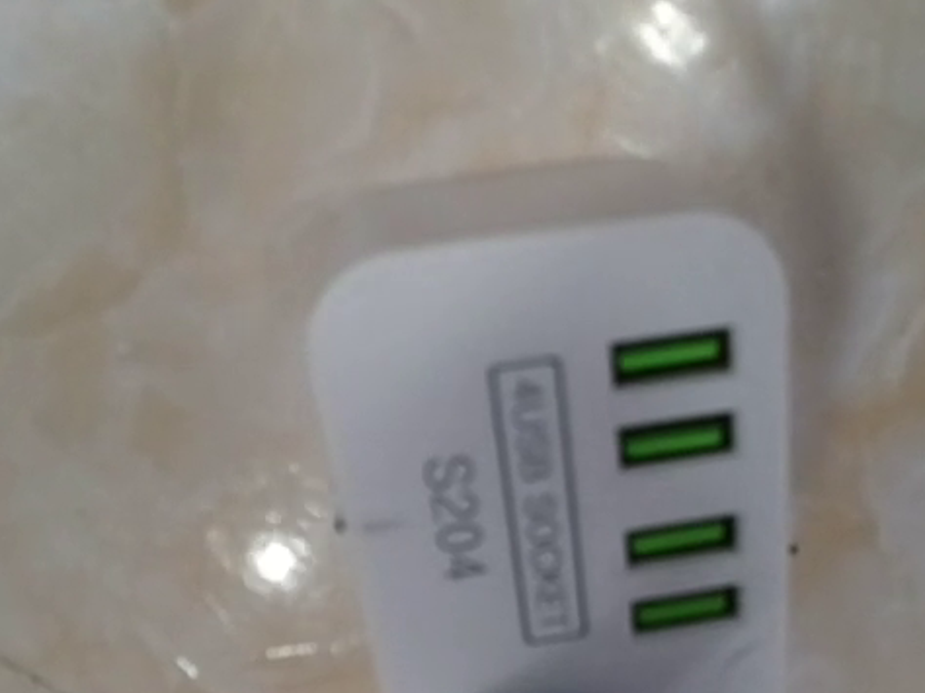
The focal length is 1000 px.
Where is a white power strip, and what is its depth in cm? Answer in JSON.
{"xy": [557, 408], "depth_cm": 9.0}
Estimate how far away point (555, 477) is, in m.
0.09
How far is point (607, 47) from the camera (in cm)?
10.4
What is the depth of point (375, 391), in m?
0.09
